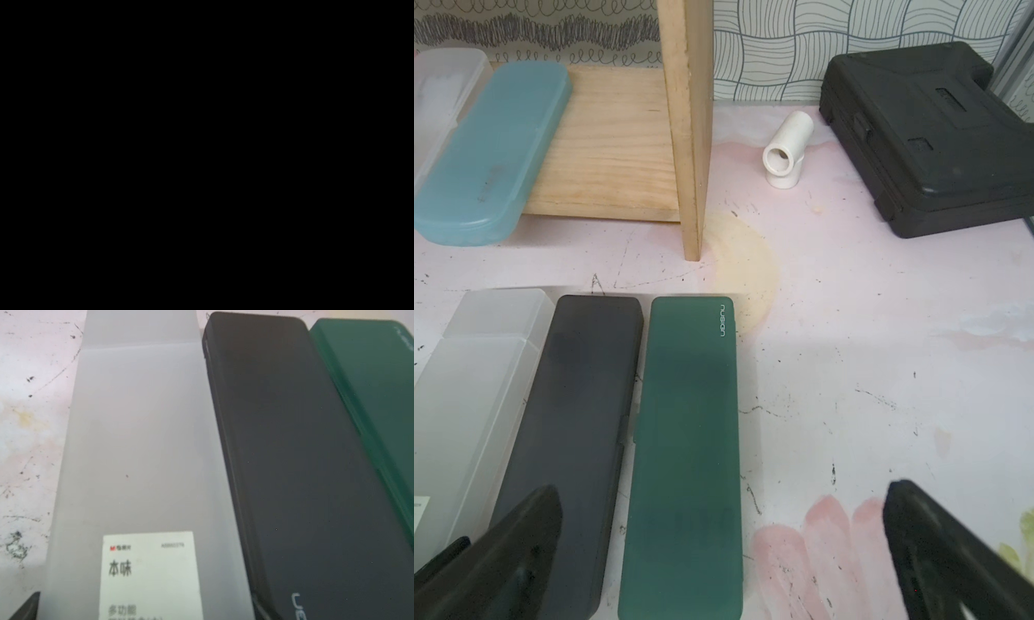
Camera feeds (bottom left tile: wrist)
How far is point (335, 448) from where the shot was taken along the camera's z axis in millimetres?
151

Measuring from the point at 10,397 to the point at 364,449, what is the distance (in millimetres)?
207

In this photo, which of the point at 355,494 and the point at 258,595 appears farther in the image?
the point at 355,494

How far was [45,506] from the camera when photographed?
0.376 ft

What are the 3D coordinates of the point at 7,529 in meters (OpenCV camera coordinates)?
(-0.096, 0.030, 0.104)

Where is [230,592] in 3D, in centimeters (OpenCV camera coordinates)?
(0.7, 3.9, 8.8)

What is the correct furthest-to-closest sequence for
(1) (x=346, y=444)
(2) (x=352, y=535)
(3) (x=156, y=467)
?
(1) (x=346, y=444) → (2) (x=352, y=535) → (3) (x=156, y=467)

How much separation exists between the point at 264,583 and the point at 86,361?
130mm

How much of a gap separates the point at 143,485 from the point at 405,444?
0.143 metres

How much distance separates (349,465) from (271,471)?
0.136ft

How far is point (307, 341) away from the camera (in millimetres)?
187

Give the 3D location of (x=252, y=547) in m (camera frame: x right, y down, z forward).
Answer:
(0.017, 0.033, 0.115)

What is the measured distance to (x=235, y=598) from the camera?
8.7 centimetres

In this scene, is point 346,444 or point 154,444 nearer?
point 154,444

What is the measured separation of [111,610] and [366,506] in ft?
0.398

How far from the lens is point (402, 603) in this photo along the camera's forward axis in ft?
0.402

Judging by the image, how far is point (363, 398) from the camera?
17.4cm

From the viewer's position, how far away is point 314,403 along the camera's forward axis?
16.3 cm

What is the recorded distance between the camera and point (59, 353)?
158mm

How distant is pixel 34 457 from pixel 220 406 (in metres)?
0.107

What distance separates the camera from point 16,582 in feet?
0.319

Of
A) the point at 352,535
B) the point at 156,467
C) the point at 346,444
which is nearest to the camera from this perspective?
the point at 156,467

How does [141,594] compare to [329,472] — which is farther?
[329,472]
